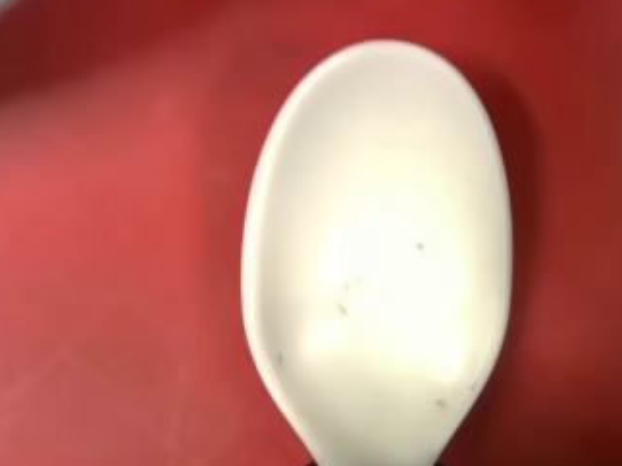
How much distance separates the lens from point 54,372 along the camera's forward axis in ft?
0.302

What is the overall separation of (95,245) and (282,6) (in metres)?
0.038

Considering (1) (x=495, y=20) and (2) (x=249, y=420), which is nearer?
(1) (x=495, y=20)

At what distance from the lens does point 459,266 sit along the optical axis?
7.7 cm

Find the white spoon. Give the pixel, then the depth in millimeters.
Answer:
(378,249), 77 millimeters

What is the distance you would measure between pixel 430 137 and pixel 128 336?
49 mm

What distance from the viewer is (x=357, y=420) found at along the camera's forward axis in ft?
0.268

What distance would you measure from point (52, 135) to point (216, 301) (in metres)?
0.028

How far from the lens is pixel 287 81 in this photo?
0.075m

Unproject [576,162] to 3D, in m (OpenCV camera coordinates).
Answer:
(0.033, -0.009, 0.075)

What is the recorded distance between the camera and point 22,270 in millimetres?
87

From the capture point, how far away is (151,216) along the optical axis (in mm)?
81

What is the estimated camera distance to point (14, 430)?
0.096 m

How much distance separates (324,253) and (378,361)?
1.6 cm

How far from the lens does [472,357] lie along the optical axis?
7.9cm

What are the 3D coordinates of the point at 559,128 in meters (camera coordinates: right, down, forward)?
(0.030, -0.013, 0.074)
